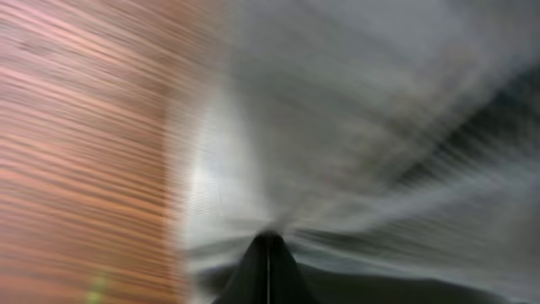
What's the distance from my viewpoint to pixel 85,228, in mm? ~143 mm
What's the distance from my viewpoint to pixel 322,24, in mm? ~81 mm
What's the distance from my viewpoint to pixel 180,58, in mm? ~86 mm
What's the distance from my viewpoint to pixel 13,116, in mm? ~96 mm
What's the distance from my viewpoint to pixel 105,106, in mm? ~96 mm
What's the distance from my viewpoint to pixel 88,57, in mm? ~84 mm
